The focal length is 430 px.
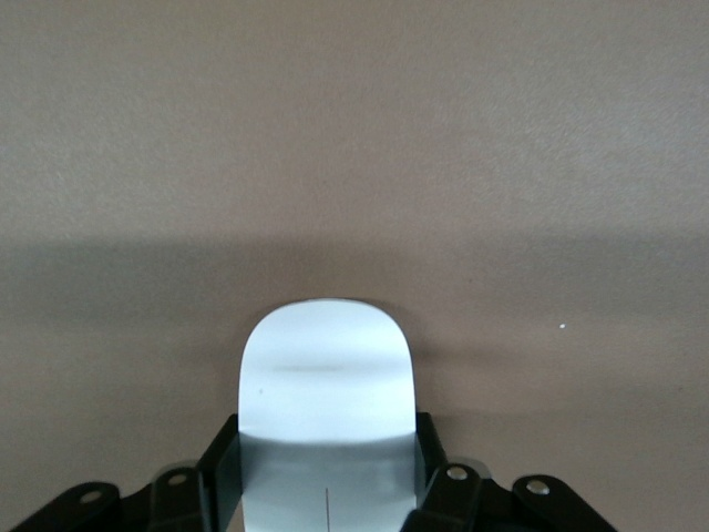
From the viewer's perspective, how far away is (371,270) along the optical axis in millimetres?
151

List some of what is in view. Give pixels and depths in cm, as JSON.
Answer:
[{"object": "mouse", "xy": [327, 388], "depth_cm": 14.1}]

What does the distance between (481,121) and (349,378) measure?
0.317 ft

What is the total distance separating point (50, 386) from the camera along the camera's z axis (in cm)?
15.7

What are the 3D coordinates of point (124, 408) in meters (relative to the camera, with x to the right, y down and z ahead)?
(-0.087, 0.051, 0.158)

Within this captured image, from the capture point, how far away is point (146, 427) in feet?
0.522

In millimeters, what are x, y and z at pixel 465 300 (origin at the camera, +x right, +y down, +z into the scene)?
(38, 11, 152)

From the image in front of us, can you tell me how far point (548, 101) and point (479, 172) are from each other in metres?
0.033

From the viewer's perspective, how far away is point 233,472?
13.6 cm

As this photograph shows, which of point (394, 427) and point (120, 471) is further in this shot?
point (120, 471)

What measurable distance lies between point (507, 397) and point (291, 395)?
0.078 m

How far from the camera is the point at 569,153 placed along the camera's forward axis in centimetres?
14.6

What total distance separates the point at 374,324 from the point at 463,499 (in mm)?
59

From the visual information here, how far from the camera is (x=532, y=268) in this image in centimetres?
15.1

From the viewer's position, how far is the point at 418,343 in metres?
0.154

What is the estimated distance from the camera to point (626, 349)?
15.4cm
